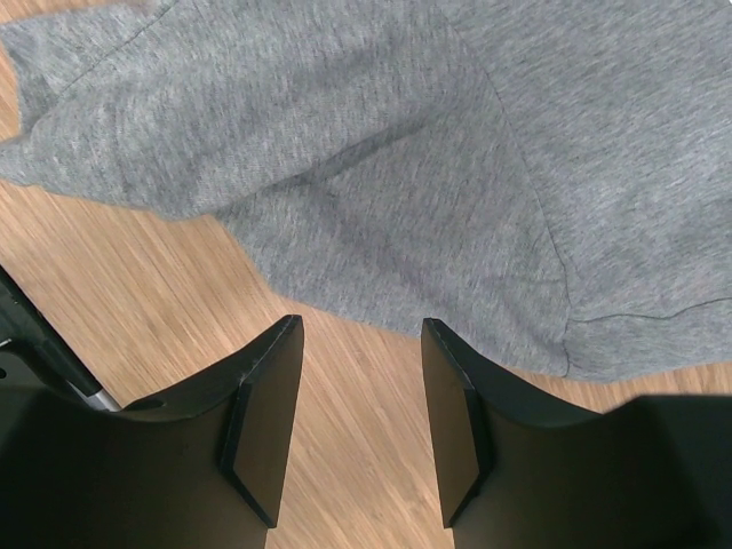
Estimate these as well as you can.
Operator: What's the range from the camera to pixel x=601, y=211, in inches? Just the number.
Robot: 7.9
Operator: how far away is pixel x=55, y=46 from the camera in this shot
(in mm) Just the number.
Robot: 153
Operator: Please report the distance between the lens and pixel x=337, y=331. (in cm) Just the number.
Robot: 21.9
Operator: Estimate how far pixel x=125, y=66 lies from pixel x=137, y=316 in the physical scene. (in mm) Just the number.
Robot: 110
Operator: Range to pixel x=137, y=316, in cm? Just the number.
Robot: 21.2
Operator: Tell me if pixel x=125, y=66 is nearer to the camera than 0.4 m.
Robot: Yes.
